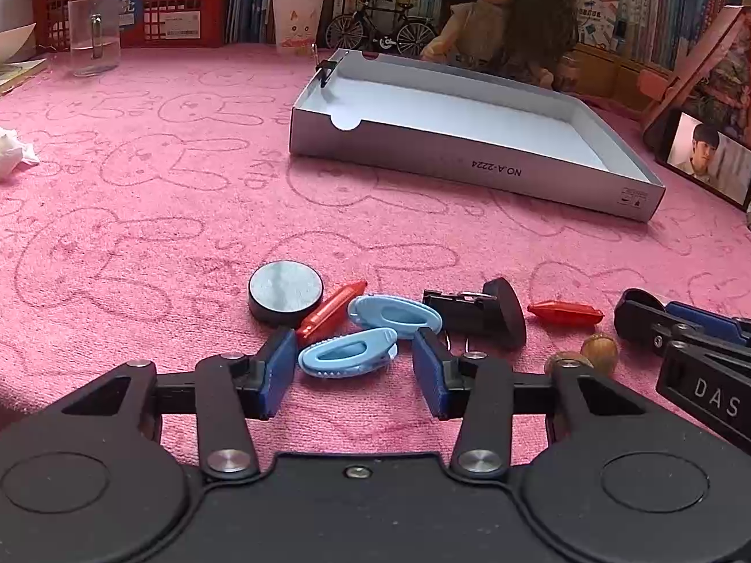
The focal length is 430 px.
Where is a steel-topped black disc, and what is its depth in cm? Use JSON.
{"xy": [285, 293], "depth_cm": 18.2}
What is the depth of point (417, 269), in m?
0.221
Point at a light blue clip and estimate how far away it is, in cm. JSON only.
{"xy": [347, 359], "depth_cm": 15.9}
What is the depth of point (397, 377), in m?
0.167
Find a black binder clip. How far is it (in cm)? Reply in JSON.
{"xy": [480, 310], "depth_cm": 17.6}
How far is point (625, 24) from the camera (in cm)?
54.2
